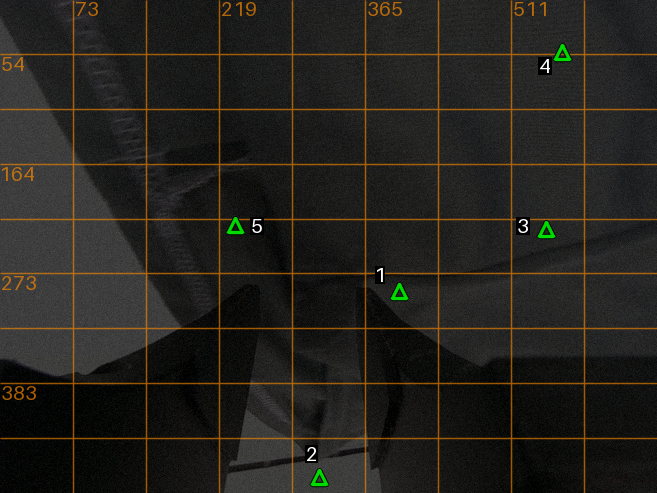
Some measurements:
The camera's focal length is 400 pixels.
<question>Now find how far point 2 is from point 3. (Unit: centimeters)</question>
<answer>approx 26.7 centimeters</answer>
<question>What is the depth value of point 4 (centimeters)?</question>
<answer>12.7 centimeters or so.</answer>
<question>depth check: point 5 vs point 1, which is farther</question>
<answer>Farther: point 1</answer>
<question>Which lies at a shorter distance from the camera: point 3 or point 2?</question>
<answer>Point 3 is closest.</answer>
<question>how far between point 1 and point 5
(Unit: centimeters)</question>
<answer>Somewhere around 8.4 centimeters.</answer>
